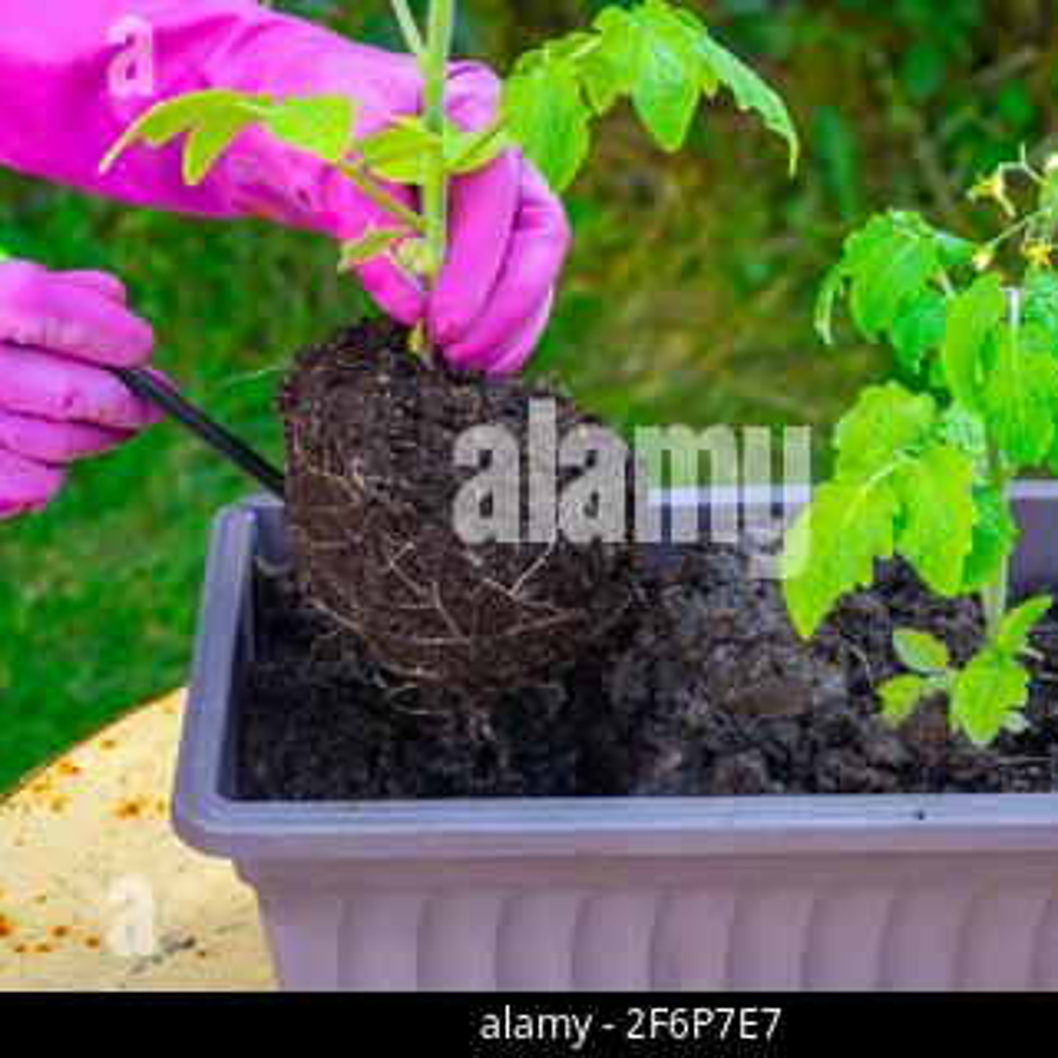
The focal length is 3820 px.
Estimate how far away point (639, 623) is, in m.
1.42
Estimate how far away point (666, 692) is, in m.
1.40
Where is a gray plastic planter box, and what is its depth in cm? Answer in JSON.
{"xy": [781, 848], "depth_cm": 129.1}
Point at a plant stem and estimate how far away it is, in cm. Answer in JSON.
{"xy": [1003, 487], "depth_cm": 136.1}
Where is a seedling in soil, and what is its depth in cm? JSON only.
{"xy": [990, 408], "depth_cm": 127.6}
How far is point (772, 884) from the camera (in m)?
1.32
